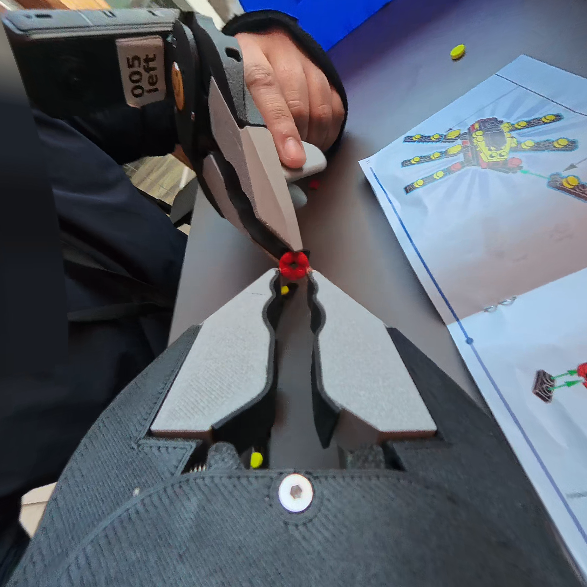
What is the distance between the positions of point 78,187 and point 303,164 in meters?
0.287

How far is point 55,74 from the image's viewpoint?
152mm

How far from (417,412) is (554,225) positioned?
10.7cm

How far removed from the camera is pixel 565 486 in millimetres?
95

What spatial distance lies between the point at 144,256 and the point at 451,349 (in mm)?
335

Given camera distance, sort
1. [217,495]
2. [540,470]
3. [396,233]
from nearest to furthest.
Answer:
[217,495] → [540,470] → [396,233]

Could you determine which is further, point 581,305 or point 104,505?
point 581,305

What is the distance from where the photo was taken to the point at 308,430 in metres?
0.165

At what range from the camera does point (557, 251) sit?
11.6 cm

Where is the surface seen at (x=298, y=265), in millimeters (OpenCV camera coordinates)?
(3, -14, 152)

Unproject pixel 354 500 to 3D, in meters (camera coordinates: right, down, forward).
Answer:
(0.011, 0.036, 0.048)

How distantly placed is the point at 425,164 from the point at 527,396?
0.130 meters

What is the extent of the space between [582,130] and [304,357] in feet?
0.566

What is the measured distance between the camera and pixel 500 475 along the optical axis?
0.182 ft

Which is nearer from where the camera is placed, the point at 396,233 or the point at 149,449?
the point at 149,449

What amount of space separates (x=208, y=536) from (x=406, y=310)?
0.448 ft

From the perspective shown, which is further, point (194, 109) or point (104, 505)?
point (194, 109)

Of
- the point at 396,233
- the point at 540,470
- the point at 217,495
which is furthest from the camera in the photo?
the point at 396,233

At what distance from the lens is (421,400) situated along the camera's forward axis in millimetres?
70

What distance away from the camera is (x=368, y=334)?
9.2 centimetres

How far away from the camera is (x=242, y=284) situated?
0.259 meters

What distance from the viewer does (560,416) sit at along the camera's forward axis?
0.101 metres

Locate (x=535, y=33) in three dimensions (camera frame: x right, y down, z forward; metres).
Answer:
(0.139, -0.149, 0.164)
